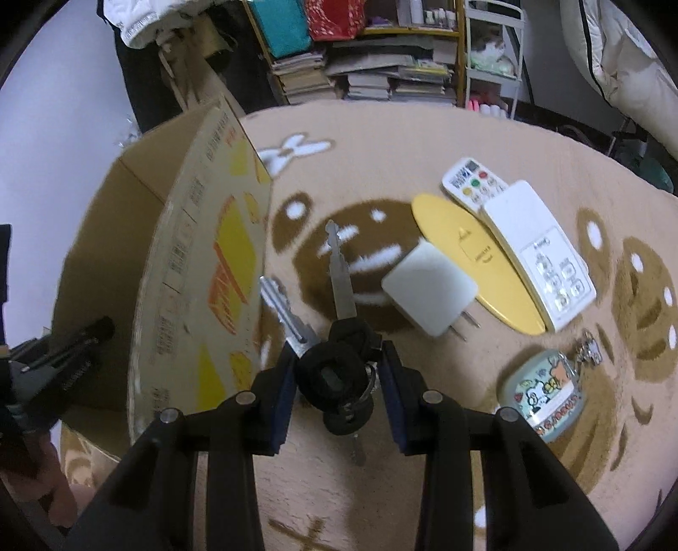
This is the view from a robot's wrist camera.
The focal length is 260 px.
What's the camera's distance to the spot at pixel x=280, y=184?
243 mm.
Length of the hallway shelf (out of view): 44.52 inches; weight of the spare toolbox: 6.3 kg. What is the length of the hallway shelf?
44.52 inches
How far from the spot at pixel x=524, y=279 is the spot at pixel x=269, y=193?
232 mm.
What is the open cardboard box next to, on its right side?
The keys
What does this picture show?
A black gripper holds a bunch of keys over a patterned cloth, with a cardboard box, a white plug adapter, a yellow oval object, white remotes and a small decorated object around it.
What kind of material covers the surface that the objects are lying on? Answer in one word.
Fabric
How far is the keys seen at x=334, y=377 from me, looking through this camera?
103 mm.
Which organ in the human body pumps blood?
The heart
